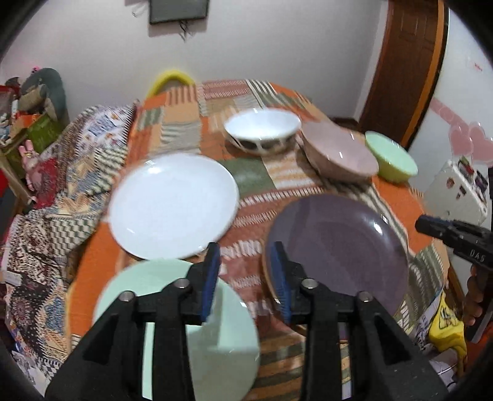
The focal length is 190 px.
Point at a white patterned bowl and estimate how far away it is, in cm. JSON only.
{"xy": [262, 130], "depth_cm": 39.3}
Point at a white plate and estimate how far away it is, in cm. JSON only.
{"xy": [173, 207], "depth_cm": 25.5}
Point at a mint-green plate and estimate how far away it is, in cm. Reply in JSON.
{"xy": [218, 343], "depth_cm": 14.1}
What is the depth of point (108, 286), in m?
0.157
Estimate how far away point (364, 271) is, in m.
0.167
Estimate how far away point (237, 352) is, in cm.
13.3
